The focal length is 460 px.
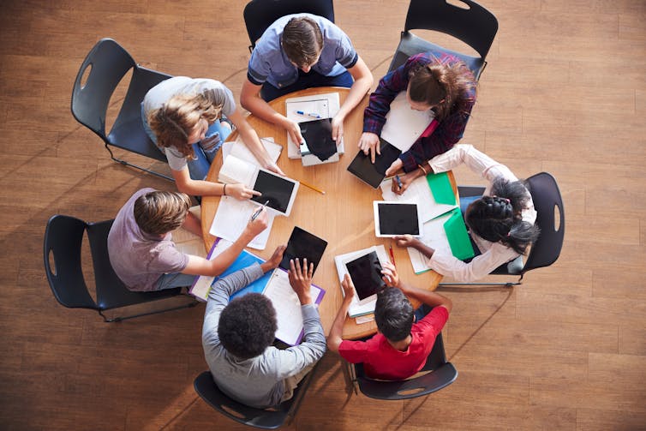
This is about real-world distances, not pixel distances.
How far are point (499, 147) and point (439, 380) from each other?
5.88 ft

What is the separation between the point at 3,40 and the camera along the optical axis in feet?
10.9

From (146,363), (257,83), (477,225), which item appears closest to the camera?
(477,225)

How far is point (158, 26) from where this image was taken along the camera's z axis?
336 cm

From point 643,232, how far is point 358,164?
2119 millimetres

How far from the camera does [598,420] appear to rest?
9.27 ft

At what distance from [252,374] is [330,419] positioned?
117 centimetres

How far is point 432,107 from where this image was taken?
219 cm

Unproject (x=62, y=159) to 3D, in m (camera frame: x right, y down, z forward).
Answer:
(-1.78, -0.38, 3.17)

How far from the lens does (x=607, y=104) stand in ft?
10.5

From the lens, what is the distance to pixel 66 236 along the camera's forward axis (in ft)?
7.34

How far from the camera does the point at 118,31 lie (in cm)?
335

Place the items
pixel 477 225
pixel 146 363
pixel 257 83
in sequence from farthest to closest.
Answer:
pixel 146 363 → pixel 257 83 → pixel 477 225

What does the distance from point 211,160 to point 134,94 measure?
594 mm

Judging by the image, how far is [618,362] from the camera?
2889 mm

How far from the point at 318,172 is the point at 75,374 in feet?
6.61

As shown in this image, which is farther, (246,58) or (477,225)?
(246,58)

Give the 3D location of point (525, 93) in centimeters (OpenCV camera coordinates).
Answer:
(141, -85, 323)

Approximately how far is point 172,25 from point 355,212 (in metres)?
2.17

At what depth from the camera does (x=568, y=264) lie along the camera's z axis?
3.01 metres

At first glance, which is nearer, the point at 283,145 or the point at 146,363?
the point at 283,145

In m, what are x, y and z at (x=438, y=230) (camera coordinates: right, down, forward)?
(0.55, 0.07, 2.20)

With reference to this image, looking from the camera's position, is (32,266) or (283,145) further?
(32,266)
